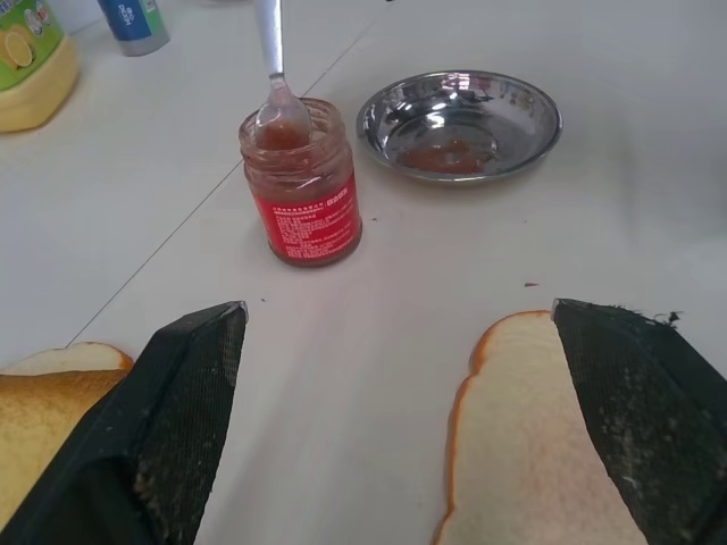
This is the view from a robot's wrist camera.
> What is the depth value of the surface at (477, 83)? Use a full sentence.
In camera coordinates, the surface at (477, 83) has a depth of 0.341 meters.
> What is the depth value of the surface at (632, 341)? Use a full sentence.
The distance between the lens and the surface at (632, 341) is 0.073 meters.
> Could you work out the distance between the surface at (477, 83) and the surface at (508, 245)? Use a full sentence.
As the crow flies, the surface at (477, 83) to the surface at (508, 245) is 0.155 meters.
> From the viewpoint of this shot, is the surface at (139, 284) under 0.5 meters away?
Yes.
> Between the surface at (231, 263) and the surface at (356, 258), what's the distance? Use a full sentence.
The segment joining the surface at (231, 263) and the surface at (356, 258) has a length of 0.076 meters.
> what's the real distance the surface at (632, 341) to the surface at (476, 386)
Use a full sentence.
The straight-line distance between the surface at (632, 341) and the surface at (476, 386) is 0.122 meters.
